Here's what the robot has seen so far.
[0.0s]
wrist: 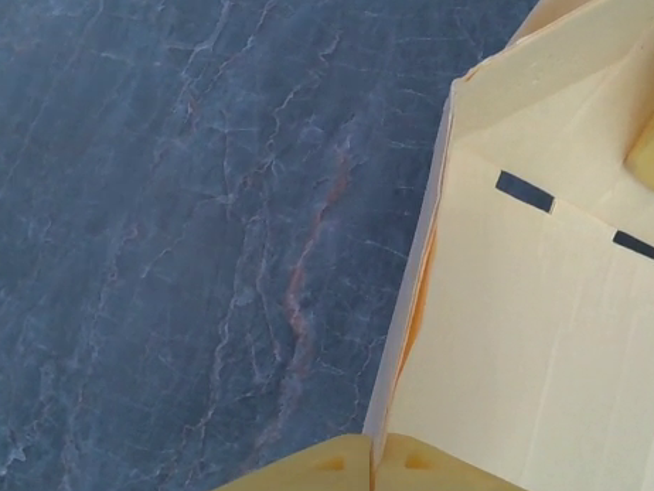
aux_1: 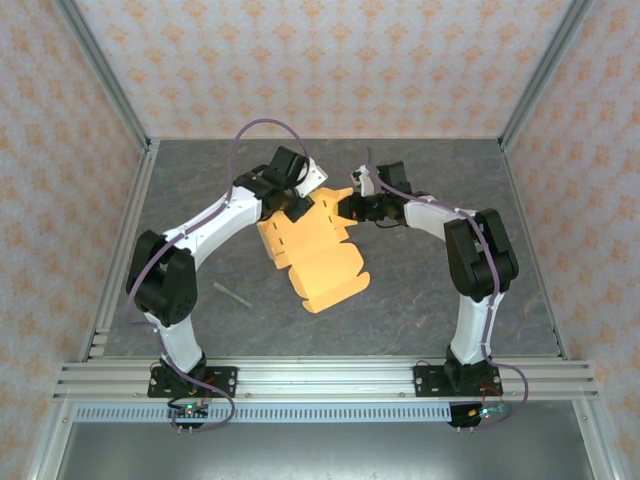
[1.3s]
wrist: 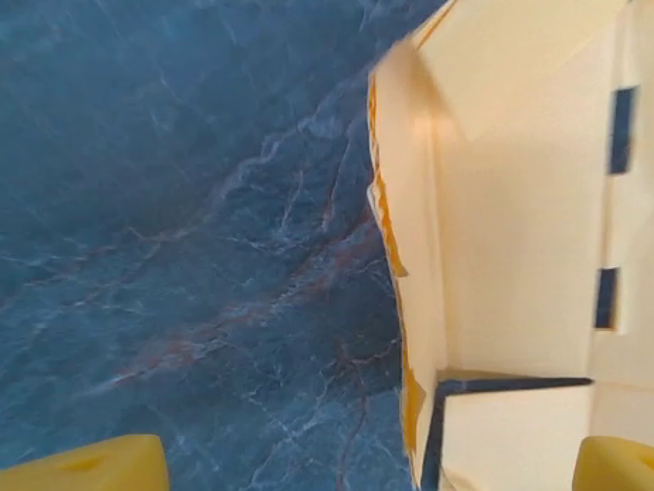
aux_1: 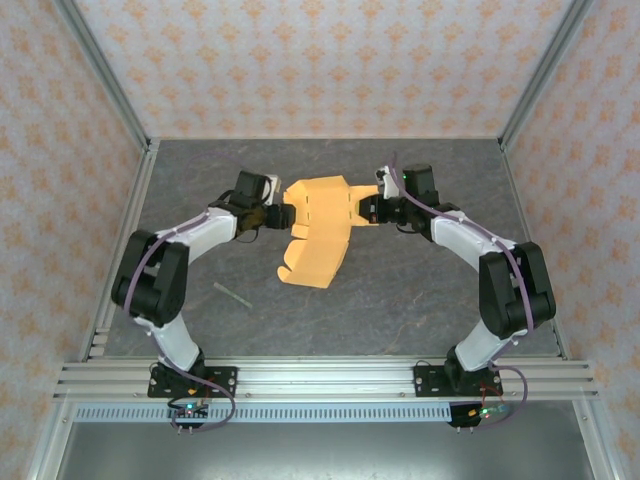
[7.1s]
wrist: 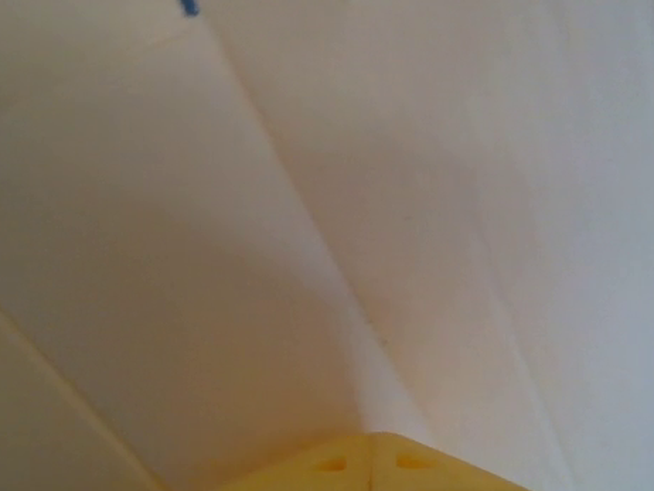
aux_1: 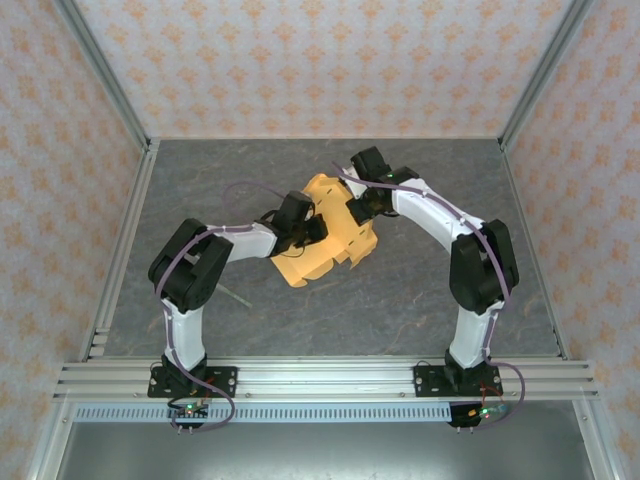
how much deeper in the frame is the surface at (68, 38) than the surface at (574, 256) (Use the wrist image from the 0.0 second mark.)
15.8 centimeters
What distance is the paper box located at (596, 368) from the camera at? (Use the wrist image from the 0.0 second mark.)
15.7 centimeters
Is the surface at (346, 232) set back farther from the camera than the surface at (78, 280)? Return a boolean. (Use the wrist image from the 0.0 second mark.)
false
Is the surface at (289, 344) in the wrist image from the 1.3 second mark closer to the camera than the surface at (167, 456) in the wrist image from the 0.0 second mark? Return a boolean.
true
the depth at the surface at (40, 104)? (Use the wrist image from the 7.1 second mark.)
8.2 centimeters
